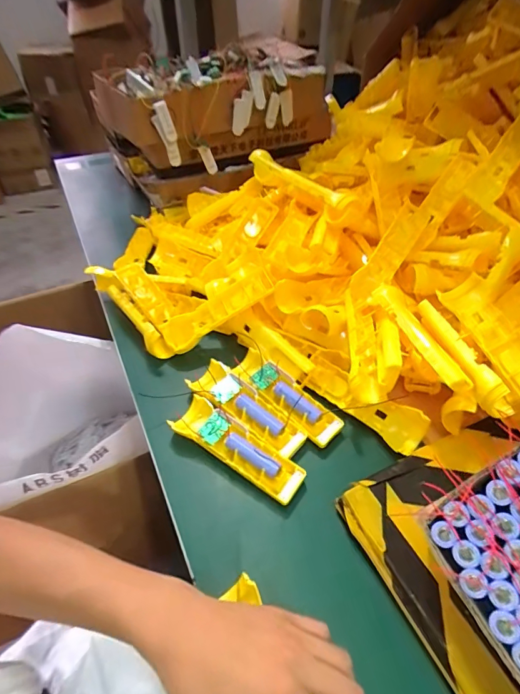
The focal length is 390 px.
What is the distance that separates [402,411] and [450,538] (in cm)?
17.3

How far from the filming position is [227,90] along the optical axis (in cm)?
70.9

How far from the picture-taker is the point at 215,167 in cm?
76.4

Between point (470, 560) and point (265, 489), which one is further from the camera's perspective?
point (265, 489)

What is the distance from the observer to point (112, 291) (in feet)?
1.95

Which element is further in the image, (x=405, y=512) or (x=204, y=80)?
(x=204, y=80)

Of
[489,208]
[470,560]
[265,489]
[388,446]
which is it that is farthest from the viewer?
[489,208]

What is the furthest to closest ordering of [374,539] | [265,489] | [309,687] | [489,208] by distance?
[489,208] > [265,489] > [374,539] > [309,687]

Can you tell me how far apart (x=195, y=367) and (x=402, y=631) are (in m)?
0.36

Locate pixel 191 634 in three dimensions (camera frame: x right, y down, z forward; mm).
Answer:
(-46, 192, 258)

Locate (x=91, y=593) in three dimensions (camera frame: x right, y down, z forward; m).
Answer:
(-0.123, 0.180, 0.281)

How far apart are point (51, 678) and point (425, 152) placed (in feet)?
2.77

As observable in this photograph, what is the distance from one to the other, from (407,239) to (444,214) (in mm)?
82

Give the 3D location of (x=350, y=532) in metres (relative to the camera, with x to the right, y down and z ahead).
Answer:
(0.088, 0.181, 0.375)

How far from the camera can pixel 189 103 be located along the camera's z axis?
0.68m

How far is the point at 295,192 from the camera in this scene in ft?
2.06

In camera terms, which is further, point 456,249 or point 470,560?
point 456,249

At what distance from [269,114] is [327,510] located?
742 millimetres

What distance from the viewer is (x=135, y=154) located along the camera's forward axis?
875 mm

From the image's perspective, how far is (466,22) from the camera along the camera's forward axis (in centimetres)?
79.5

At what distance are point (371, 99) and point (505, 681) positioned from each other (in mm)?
908

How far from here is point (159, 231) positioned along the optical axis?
0.66m

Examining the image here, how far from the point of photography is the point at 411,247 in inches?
21.42
